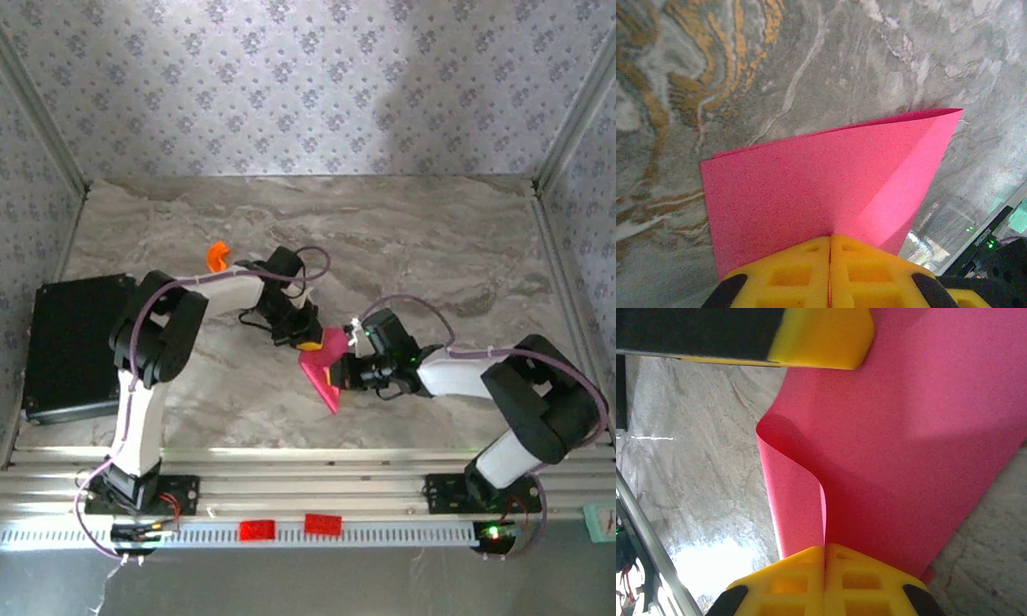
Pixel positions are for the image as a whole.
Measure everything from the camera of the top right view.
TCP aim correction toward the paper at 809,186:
5mm to the left, 34mm up.
